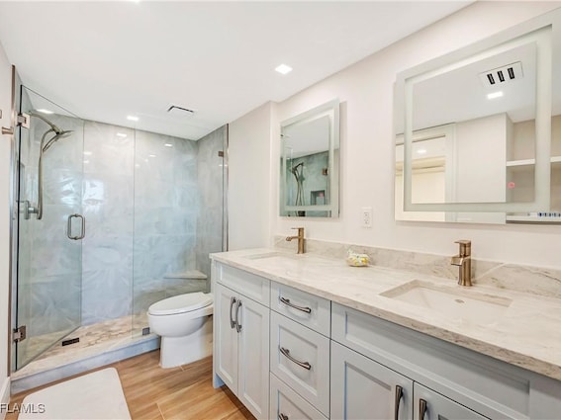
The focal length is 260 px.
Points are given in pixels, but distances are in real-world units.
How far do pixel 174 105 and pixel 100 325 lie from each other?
2.34 meters

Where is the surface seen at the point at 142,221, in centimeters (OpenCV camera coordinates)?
(-159, 14, 312)

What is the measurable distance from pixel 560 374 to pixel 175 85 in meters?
2.38

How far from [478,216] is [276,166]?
59.1 inches

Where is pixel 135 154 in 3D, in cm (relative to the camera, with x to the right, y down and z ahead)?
(-165, -63, 307)

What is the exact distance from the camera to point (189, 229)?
3.33 m

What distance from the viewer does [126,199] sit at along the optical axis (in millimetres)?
3057

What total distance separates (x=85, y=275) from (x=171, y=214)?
3.38ft

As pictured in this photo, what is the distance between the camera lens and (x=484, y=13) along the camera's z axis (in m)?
1.11

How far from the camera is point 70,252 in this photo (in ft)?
8.85

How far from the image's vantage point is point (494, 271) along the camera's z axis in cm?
105

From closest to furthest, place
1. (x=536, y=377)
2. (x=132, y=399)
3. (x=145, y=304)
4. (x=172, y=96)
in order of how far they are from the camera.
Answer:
(x=536, y=377), (x=132, y=399), (x=172, y=96), (x=145, y=304)

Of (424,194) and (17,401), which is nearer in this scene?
(424,194)

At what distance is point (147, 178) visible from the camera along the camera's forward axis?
3133 millimetres

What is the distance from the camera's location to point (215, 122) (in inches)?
110

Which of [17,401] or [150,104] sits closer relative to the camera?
[17,401]

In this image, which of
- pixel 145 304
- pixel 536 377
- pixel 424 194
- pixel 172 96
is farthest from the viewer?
pixel 145 304

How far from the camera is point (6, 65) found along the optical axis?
5.42ft

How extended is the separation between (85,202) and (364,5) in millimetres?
3013

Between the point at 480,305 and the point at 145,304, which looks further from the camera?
the point at 145,304

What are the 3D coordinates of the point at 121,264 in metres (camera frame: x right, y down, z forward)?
(-1.78, 0.61, 3.02)

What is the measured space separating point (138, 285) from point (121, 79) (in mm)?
2078

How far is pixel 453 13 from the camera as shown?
3.92ft
